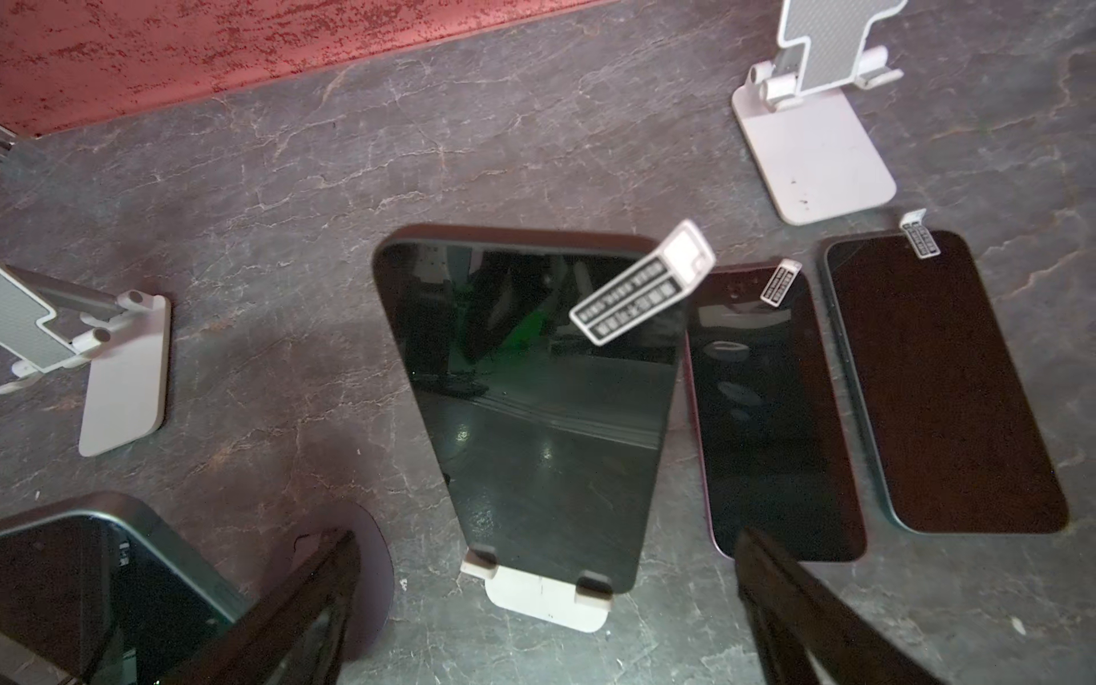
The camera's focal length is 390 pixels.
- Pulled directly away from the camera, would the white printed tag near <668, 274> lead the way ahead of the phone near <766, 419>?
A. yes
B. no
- B
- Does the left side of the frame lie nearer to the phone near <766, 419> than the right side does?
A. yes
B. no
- B
